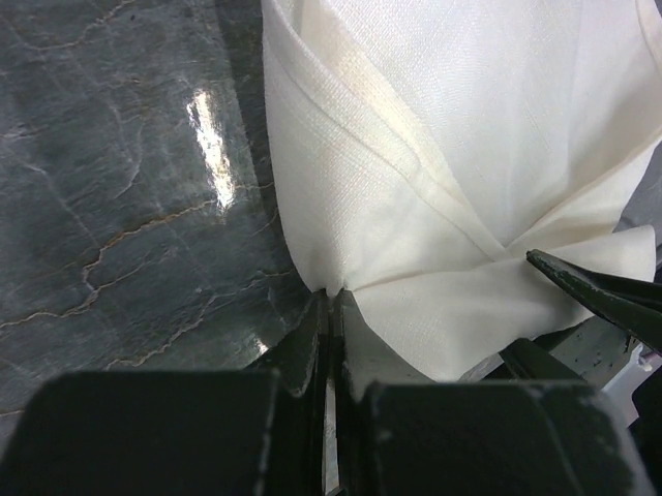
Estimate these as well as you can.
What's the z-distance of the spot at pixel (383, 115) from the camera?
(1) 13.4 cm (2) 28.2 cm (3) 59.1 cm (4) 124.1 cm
1
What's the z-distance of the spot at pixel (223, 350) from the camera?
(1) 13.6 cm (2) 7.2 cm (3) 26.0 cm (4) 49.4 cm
1
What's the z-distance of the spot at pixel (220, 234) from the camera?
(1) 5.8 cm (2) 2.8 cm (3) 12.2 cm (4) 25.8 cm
3
